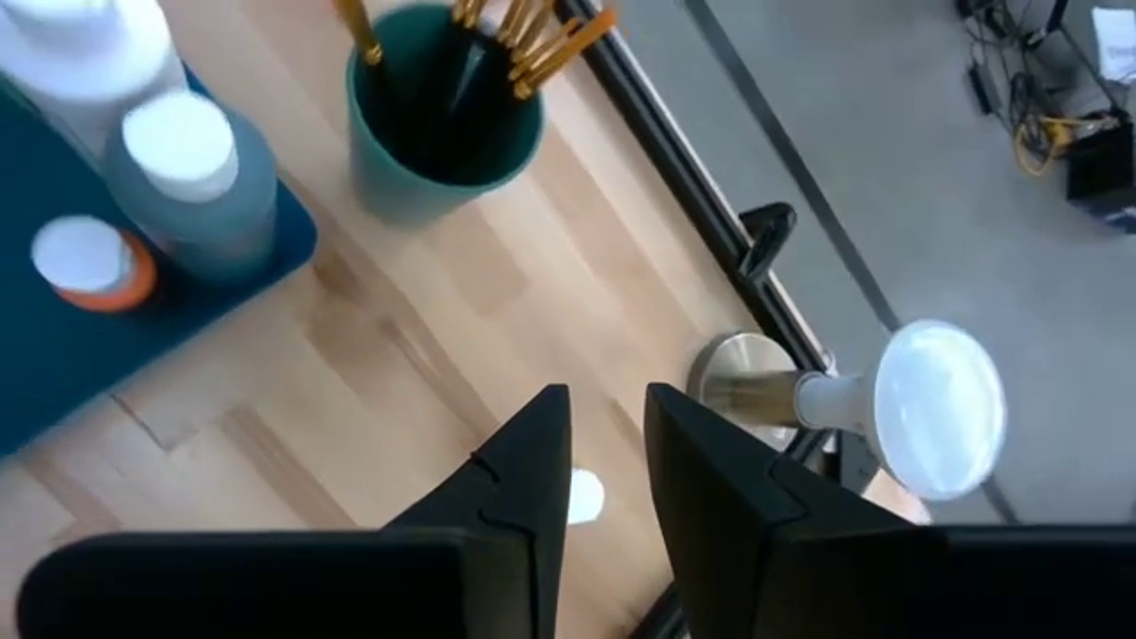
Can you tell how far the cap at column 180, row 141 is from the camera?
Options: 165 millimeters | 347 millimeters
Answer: 165 millimeters
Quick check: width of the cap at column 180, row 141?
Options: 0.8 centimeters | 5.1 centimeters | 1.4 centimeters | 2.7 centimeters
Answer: 2.7 centimeters
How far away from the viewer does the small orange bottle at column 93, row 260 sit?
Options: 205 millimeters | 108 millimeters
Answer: 205 millimeters
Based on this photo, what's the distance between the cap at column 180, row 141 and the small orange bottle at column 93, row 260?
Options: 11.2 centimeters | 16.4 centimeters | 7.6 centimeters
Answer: 7.6 centimeters
